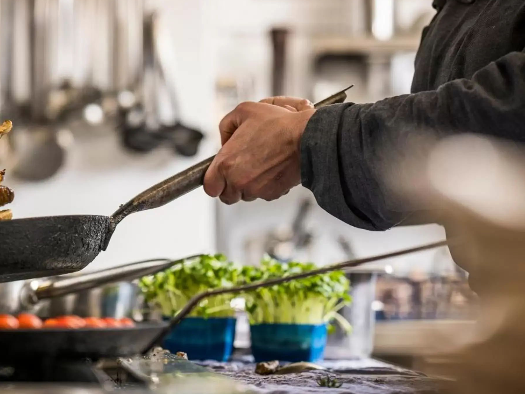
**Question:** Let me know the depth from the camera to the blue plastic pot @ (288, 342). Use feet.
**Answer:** 4.5

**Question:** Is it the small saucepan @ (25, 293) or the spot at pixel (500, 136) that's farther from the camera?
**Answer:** small saucepan @ (25, 293)

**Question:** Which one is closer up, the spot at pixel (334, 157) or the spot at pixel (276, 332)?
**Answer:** spot at pixel (334, 157)

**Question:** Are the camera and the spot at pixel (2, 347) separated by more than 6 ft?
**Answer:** no

